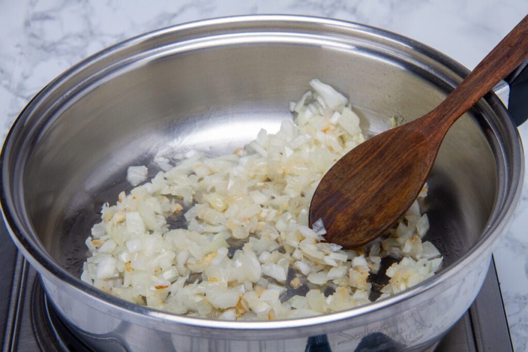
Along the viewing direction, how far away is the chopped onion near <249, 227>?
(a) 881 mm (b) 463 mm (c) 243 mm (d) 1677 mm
(b)
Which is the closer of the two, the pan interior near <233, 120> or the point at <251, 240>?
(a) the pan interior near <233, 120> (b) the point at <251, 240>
(b)
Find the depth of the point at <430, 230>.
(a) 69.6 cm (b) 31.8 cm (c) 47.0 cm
(c)
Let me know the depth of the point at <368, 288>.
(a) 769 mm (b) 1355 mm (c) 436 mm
(c)
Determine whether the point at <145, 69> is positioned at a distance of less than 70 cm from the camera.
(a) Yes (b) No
(a)
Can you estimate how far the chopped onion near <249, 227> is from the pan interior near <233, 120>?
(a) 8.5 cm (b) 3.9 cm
(a)
